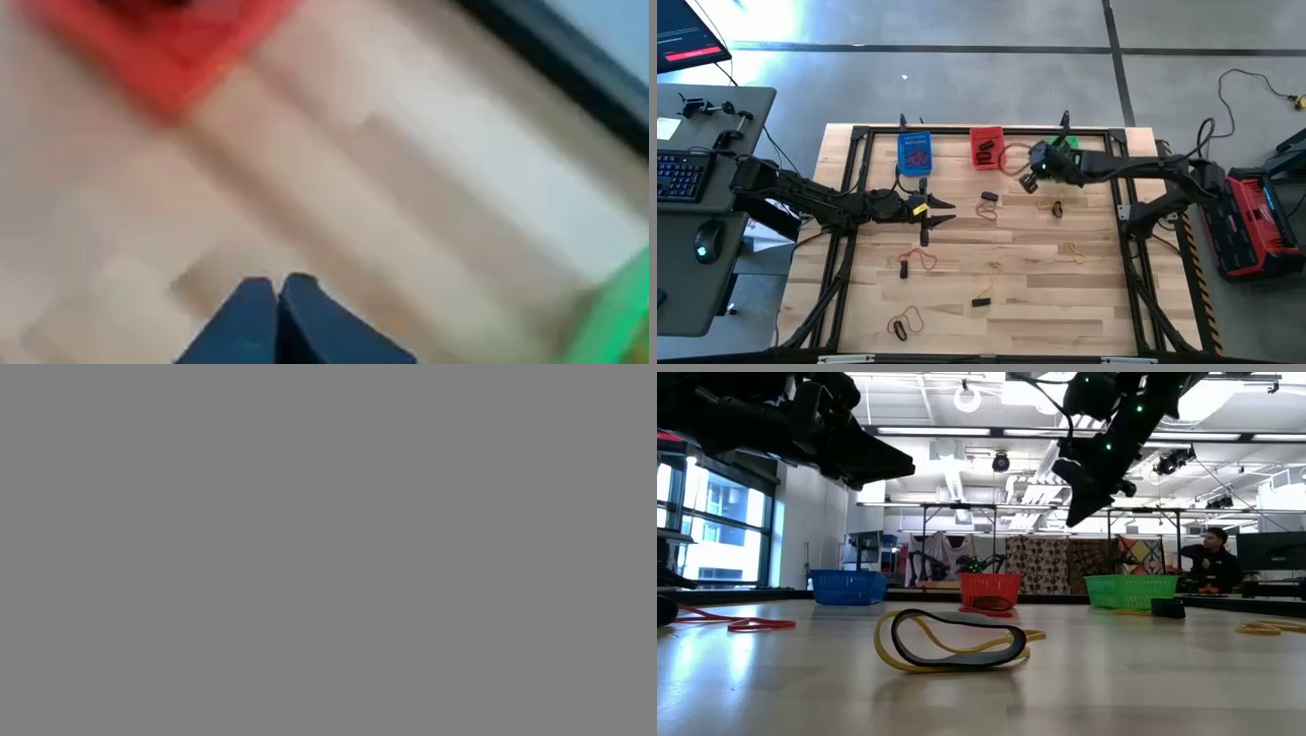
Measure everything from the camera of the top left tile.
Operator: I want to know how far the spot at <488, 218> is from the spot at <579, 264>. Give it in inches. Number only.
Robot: 1.6
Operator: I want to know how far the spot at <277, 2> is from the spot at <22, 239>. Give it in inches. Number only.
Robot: 4.7
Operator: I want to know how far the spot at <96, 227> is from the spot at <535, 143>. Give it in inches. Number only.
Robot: 7.2
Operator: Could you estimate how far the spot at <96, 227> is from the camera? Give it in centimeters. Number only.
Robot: 23.8
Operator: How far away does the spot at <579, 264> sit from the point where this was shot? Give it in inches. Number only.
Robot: 11.3
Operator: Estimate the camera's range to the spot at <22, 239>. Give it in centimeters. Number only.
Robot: 22.9
